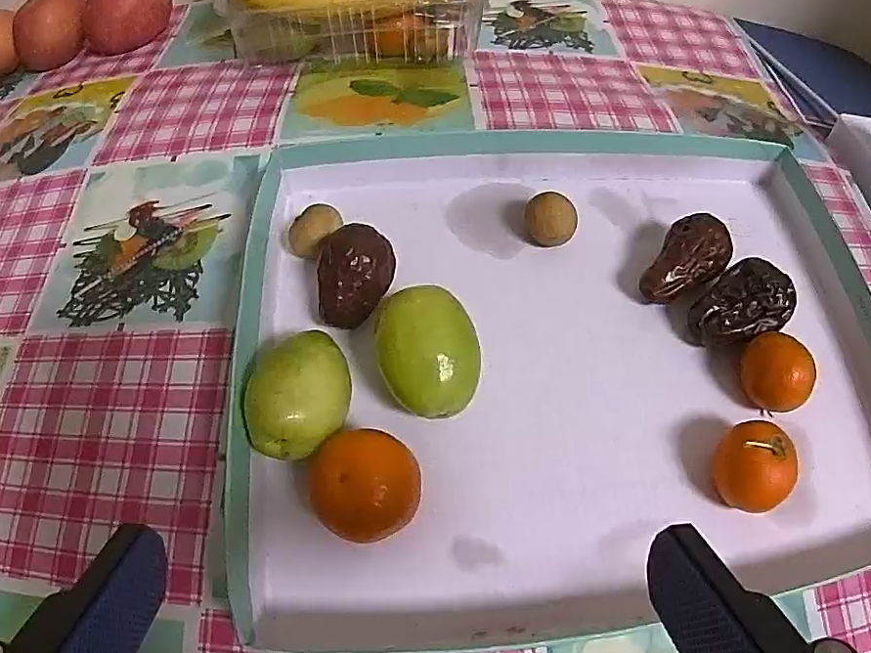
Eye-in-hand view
In this shot, the vertical image direction of the white power strip with respect to the orange fruit located at (365, 476) is up.
Looking at the image, the white tray located at (582, 446) is positioned relative to the white power strip in this vertical direction: down.
In this photo, the way the orange fruit located at (365, 476) must go, left or right, to reach the white tray located at (582, 446) is right.
Measured against the white tray located at (582, 446), the white power strip falls to the right in the image.
the orange fruit located at (365, 476) is the destination; in depth from the camera, the white power strip goes closer
